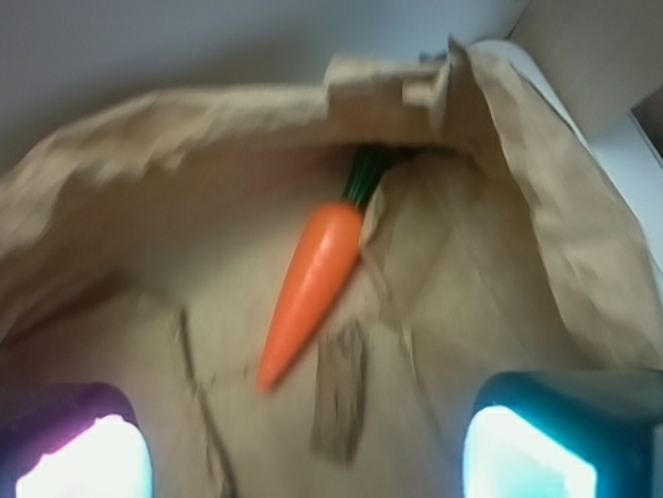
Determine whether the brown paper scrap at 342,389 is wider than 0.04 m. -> No.
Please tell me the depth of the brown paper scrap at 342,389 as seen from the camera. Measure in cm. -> Approx. 20.7 cm.
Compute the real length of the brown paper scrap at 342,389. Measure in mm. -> Approx. 63 mm.
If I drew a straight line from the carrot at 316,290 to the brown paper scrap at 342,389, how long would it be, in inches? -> Approx. 1.9 in.
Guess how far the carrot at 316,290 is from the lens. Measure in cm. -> Approx. 21.0 cm.
